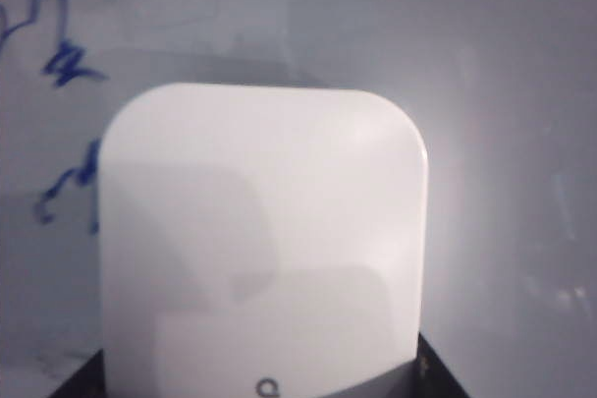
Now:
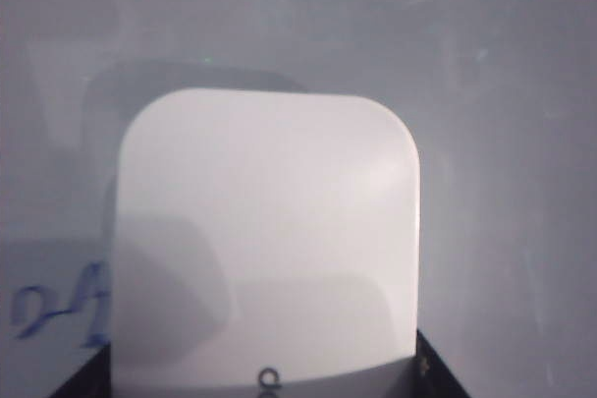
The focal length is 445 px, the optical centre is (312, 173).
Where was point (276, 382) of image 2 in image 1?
moved
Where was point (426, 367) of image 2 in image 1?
on the gripper
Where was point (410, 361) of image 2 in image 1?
on the gripper
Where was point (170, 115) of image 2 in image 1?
moved
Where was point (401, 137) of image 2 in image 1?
moved
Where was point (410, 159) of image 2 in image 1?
moved
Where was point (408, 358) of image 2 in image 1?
on the gripper
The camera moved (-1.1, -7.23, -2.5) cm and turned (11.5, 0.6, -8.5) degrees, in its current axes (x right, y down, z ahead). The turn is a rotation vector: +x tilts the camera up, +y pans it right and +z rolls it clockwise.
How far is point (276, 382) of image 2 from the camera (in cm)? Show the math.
In image 1: it moved, so can't triangulate
Depth ~ 9.2 cm
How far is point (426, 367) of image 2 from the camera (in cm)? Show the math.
In image 1: it moves with the camera, so can't triangulate
Depth ~ 8.9 cm
